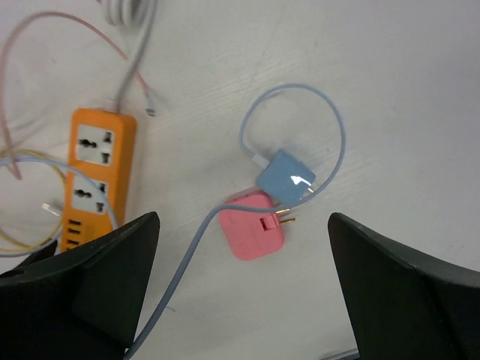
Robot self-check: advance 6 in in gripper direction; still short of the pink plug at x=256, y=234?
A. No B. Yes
A
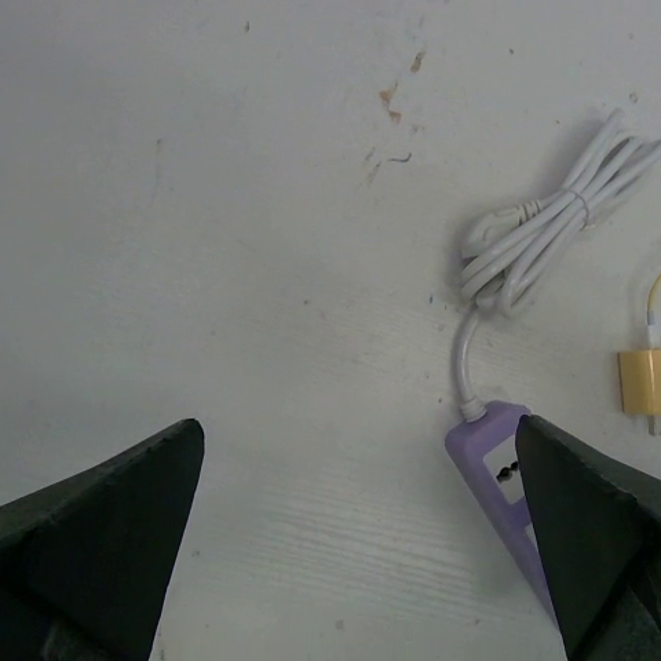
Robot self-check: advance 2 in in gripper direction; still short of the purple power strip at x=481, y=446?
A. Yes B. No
A
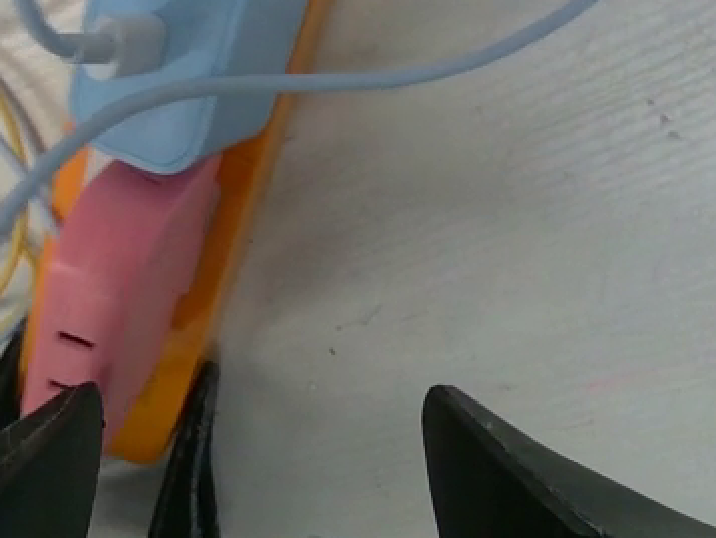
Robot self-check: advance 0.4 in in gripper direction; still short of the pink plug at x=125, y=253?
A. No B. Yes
B
